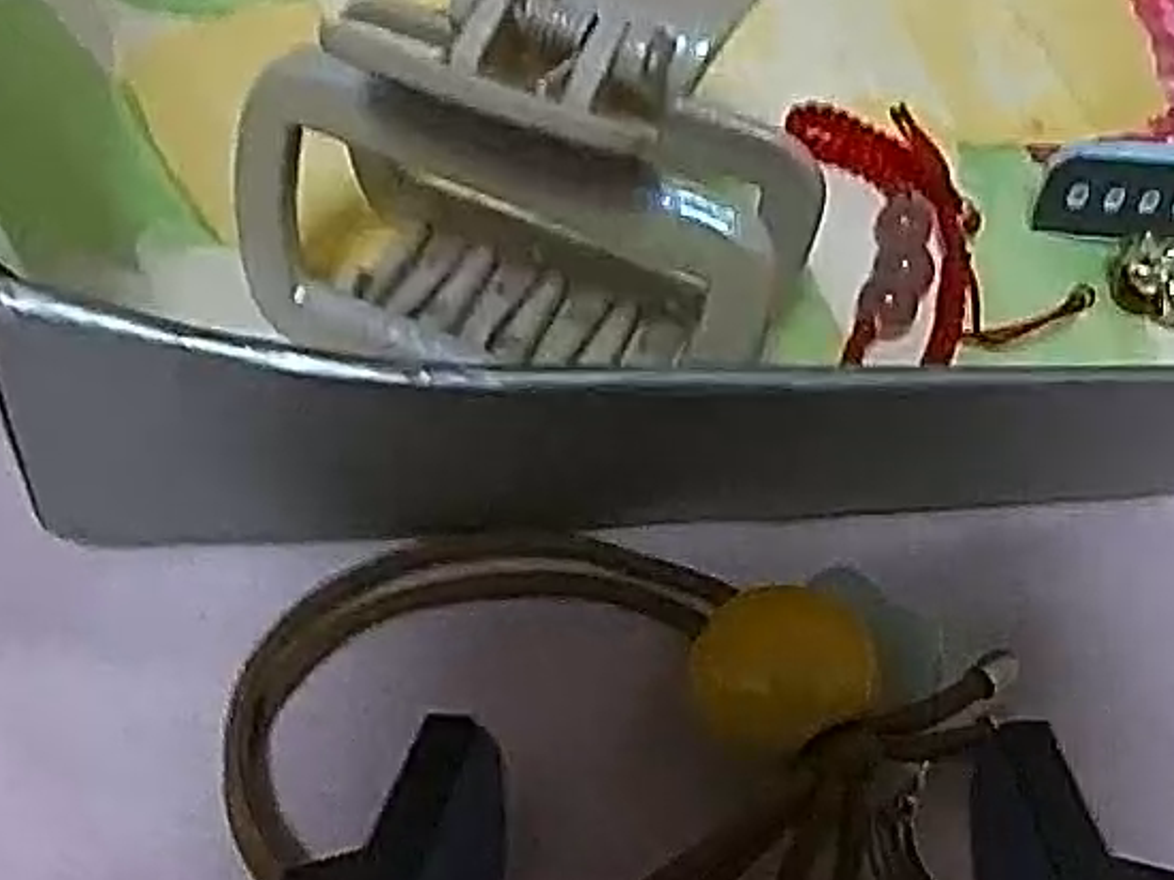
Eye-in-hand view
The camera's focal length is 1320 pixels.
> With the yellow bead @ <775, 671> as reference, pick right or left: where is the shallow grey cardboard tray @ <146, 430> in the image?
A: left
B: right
A
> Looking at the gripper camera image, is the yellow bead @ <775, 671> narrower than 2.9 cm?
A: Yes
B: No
A
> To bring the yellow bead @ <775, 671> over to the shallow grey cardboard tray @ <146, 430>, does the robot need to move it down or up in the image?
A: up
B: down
A
